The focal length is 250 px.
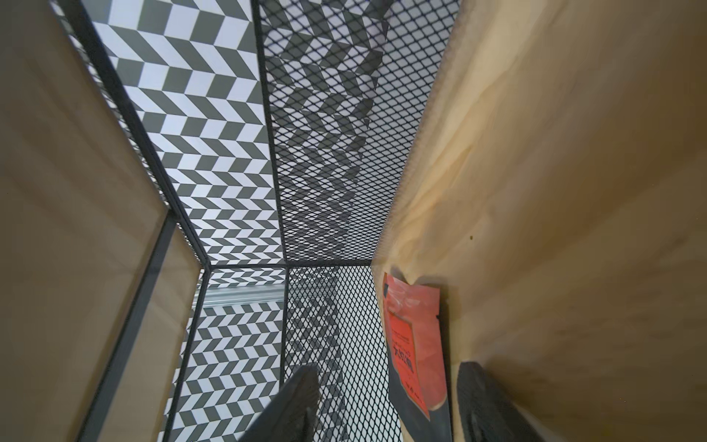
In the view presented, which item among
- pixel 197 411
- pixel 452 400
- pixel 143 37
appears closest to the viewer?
pixel 452 400

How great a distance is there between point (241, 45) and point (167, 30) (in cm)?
6.7

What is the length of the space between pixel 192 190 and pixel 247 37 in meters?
0.265

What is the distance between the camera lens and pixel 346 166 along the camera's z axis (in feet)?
1.171

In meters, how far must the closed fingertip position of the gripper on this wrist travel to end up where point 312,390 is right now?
0.024

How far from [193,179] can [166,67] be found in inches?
6.59

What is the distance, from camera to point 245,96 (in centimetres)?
30.1

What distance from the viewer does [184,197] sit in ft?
1.383

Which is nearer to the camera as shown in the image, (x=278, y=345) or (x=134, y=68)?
(x=134, y=68)

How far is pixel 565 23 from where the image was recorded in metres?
0.064

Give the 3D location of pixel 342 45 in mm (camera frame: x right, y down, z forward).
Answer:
(-19, -168, 246)

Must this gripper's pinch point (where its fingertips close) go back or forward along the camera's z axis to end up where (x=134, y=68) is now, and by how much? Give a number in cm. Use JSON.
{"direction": "forward", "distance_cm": 17.2}

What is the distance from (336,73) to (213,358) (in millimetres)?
652

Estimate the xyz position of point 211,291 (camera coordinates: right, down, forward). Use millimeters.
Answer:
(-383, 157, 634)

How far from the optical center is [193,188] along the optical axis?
1.348 feet

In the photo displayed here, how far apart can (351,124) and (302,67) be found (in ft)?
0.263

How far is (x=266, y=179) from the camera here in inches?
16.23

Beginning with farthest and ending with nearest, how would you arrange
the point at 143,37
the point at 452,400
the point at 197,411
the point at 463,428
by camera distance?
the point at 197,411, the point at 143,37, the point at 452,400, the point at 463,428

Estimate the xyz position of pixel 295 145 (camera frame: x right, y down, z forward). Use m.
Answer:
(-0.085, -0.098, 0.323)

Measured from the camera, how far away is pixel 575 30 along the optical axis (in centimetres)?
6.2

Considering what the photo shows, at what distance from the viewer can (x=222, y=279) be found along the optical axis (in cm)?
64.4

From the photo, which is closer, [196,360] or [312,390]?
[312,390]

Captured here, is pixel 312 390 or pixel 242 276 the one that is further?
pixel 242 276

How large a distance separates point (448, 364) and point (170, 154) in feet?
1.400

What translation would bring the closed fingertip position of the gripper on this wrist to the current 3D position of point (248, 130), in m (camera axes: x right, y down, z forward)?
(-0.159, -0.174, 0.244)

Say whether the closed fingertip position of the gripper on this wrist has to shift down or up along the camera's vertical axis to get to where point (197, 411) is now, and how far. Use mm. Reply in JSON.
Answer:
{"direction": "down", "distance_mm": 342}

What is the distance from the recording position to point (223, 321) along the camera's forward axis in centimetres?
62.3
